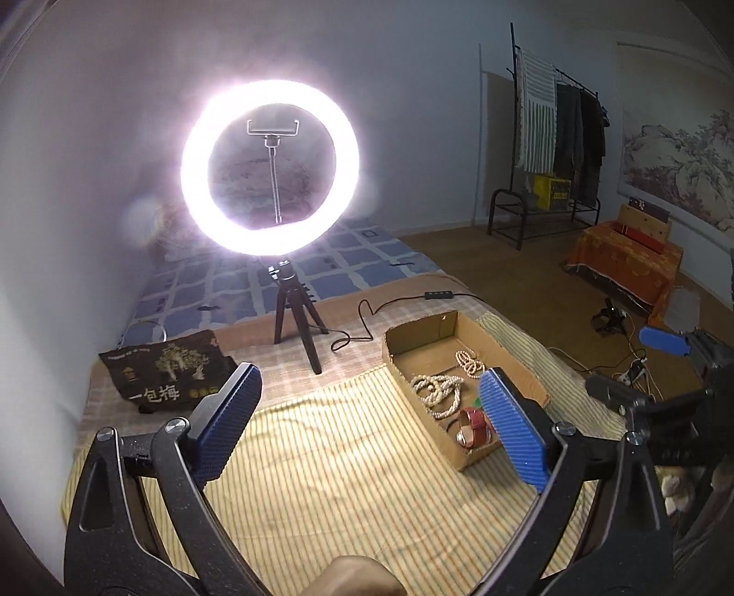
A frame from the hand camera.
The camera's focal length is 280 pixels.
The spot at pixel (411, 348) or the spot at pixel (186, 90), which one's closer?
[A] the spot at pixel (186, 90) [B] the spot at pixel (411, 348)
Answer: B
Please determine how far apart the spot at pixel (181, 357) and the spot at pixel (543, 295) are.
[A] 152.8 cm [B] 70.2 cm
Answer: A
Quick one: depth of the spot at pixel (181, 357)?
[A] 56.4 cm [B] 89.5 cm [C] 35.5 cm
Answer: C
